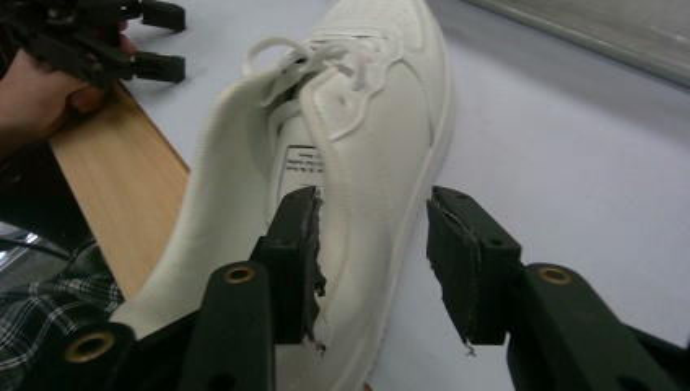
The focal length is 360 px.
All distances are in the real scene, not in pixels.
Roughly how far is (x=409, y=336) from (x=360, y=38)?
158 millimetres

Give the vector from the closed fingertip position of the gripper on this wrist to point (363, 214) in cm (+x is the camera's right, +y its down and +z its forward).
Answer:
(-0.2, 0.0, 1.5)

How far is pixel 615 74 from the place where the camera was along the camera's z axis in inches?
8.92

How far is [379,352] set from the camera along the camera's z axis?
0.182 meters

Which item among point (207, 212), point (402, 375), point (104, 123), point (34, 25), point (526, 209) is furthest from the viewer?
point (104, 123)

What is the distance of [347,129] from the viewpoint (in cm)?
12.7

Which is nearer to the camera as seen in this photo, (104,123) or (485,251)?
(485,251)

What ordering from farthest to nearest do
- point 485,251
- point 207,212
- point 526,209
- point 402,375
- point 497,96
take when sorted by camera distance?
point 497,96 > point 526,209 > point 402,375 > point 207,212 > point 485,251

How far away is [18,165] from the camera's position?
372mm

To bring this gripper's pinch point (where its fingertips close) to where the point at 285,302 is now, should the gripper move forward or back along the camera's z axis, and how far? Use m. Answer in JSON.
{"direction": "back", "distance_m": 0.037}

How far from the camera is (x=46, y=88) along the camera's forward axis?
310 mm

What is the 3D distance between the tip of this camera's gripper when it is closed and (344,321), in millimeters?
40

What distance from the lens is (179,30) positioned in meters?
0.371

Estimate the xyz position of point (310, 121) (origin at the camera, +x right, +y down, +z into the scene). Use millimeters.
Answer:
(-12, -26, 123)

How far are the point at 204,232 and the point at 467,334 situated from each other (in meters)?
0.110

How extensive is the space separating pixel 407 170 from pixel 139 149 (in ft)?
0.907

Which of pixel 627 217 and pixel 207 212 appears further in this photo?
pixel 627 217

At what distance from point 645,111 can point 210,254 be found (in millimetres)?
255

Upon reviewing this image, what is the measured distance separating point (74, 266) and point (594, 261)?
460 mm

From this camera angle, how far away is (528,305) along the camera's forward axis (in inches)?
2.61

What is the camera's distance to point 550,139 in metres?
0.216

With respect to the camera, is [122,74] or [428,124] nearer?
[428,124]

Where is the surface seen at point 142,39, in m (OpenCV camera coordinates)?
(-0.219, -0.168, 0.382)

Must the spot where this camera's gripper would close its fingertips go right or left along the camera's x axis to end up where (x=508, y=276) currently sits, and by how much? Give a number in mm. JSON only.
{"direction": "right", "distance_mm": 25}

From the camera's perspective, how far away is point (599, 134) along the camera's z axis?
0.688 feet

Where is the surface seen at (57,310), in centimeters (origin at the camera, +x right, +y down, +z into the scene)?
(-24.6, 9.9, 30.1)
